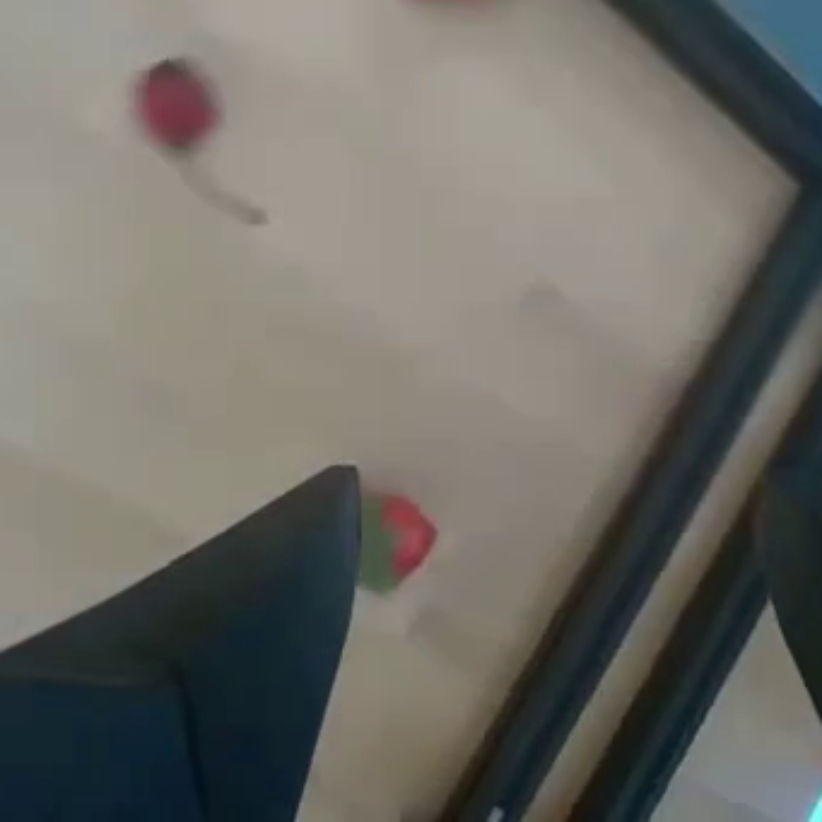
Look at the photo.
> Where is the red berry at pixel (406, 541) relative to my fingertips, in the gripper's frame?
41 mm left / 90 mm down / 136 mm forward
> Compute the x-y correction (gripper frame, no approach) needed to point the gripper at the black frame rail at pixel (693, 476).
66 mm right / 84 mm down
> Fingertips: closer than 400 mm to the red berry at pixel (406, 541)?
Yes
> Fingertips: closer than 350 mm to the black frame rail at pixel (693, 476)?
Yes
